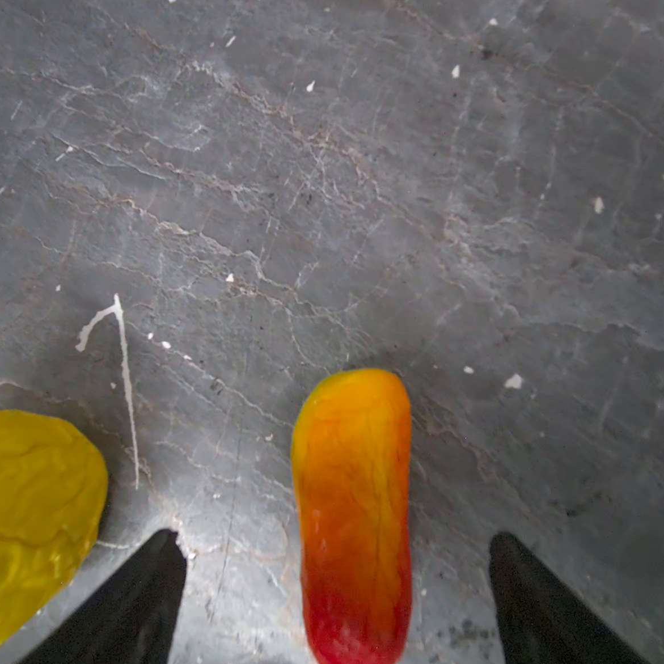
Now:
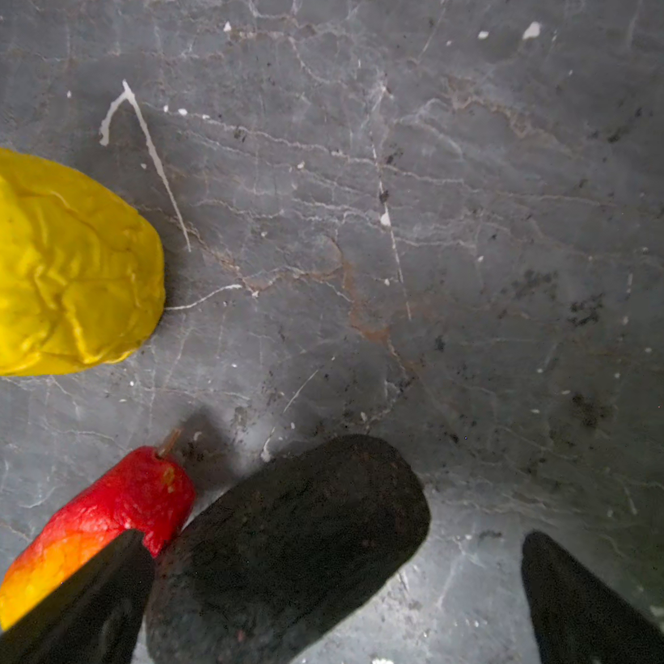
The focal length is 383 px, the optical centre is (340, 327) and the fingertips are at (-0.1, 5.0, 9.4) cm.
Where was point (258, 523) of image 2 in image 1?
out of view
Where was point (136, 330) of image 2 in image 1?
[50, 596]
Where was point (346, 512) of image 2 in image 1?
out of view
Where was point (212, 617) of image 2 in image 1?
out of view
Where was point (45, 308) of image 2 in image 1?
out of view
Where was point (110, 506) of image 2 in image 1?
out of view
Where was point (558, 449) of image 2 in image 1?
out of view
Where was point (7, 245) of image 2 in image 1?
out of view
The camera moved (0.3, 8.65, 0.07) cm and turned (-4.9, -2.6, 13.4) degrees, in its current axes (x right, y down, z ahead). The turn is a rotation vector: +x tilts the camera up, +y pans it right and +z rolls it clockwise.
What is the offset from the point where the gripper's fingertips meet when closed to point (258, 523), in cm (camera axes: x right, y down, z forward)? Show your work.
In image 1: out of view, so can't triangulate
Depth by eye ≈ 10.7 cm
Right of the camera ≈ -2.3 cm
Down from the camera ≈ 5.1 cm
From the fingertips = (right, down, depth) − fingertips = (-2.3, 5.1, 10.7) − (-0.1, 5.0, 9.4) = (-2.2, 0.1, 1.3) cm
Would closing now pinch that exact spot? maybe
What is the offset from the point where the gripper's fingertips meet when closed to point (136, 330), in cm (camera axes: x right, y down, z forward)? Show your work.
In image 1: (50, 596)
Lens distortion: small
Without the rotation = (50, 596) rotated by (4.9, 2.6, -13.4) degrees = (152, 595)
Disparity in y = 595 − 330 = 265 px
Pixels from centre = 595 − 327 = 268 px
Depth = (focal length × move down − pixels from centre × move ahead) ÷ disparity = (383 × 8.65 − 268 × 0.07) ÷ 265 = (3312.95 − 18.76) ÷ 265 = 3294.19 ÷ 265 = 12.4 cm
Right of the camera = (x − centre x) × depth ÷ focal length = (136 − 340) × 12.4 ÷ 383 = -6.6 cm
Down from the camera = (y − centre y) × depth ÷ focal length = (330 − 327) × 12.4 ÷ 383 = 0.1 cm
From the fingertips = (right, down, depth) − fingertips = (-6.6, 0.1, 12.4) − (-0.1, 5.0, 9.4) = (-6.5, -4.9, 3.0) cm
Would closing now pinch that exact spot? no
